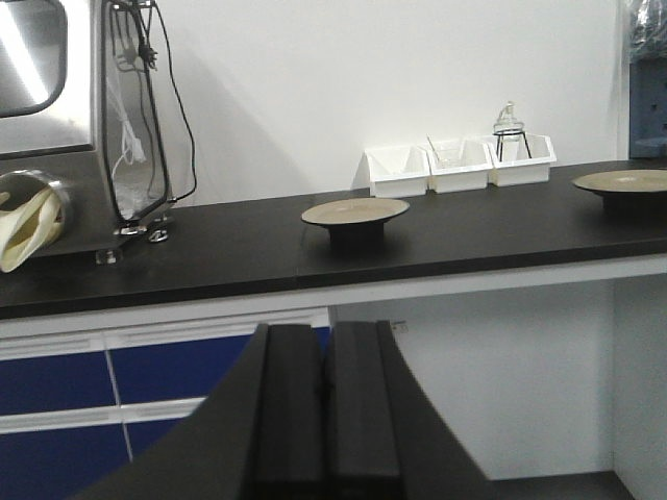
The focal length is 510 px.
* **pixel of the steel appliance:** (63,116)
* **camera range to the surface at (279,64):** 1.48 m
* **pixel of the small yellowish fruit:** not found
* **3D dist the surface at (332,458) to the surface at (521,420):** 1.41 m
